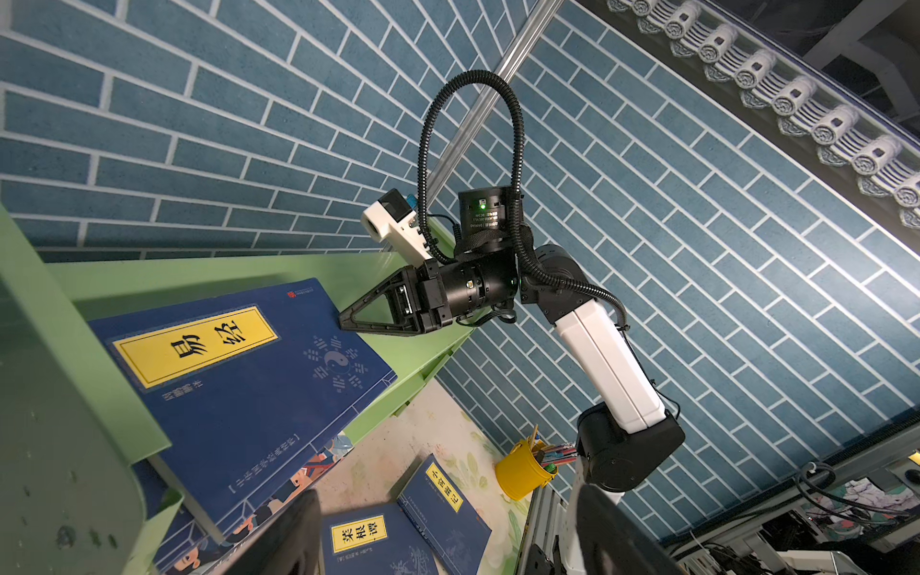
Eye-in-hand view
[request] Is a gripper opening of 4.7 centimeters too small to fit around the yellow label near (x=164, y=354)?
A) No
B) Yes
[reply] A
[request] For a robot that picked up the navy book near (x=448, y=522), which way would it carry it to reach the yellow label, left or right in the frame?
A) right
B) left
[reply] B
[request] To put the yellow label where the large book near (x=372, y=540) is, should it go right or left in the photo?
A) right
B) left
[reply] A
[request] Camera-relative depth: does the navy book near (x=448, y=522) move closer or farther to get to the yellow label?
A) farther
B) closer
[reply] B
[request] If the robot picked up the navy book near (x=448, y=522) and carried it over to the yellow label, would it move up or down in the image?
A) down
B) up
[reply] B
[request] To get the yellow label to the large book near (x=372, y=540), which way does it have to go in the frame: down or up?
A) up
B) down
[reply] B
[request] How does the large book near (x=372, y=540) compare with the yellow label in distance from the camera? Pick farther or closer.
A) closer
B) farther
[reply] B
